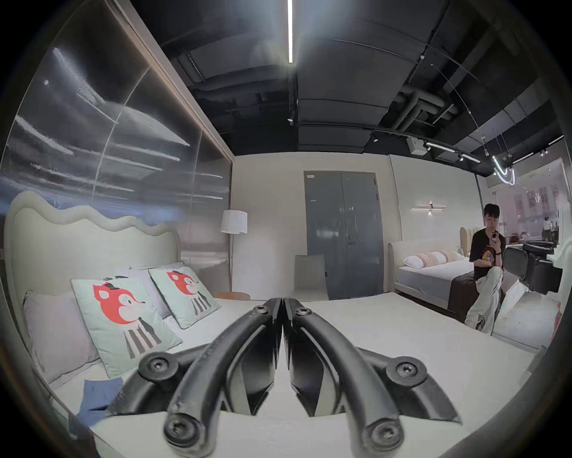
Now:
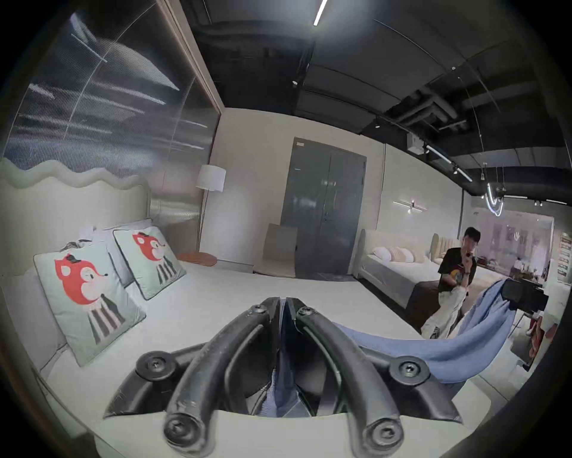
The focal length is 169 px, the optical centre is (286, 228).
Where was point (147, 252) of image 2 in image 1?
[182, 287]
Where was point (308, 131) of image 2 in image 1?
[315, 163]
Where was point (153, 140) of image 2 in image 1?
[176, 192]
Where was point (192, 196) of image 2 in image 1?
[219, 243]
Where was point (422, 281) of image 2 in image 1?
[457, 276]
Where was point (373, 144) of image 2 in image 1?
[377, 158]
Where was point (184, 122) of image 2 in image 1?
[200, 175]
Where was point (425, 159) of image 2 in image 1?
[431, 158]
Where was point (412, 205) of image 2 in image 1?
[431, 206]
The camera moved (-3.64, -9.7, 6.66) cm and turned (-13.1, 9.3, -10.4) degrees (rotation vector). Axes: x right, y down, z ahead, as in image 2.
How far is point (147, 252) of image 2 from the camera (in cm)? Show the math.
In image 1: (182, 287)
Lens distortion: too large to triangulate
Estimated depth ≈ 73.8 cm
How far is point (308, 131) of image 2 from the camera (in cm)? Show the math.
In image 1: (315, 163)
Lens distortion: too large to triangulate
Estimated depth ≈ 268.2 cm
